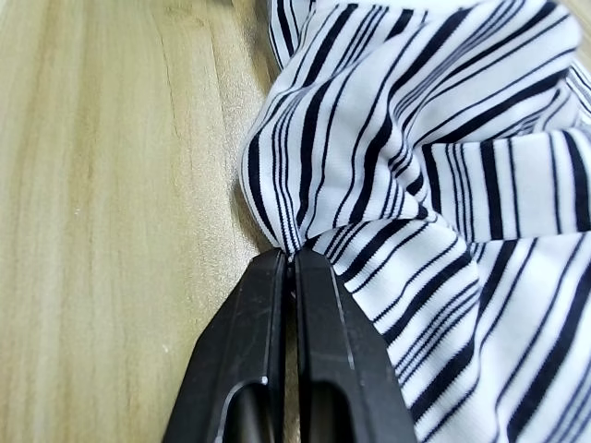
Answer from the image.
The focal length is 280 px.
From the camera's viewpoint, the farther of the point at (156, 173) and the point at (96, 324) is the point at (156, 173).
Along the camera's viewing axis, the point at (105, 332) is 3.4 in out.
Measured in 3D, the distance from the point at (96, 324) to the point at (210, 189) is 2.3 in.
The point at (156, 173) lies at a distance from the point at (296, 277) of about 2.9 in.
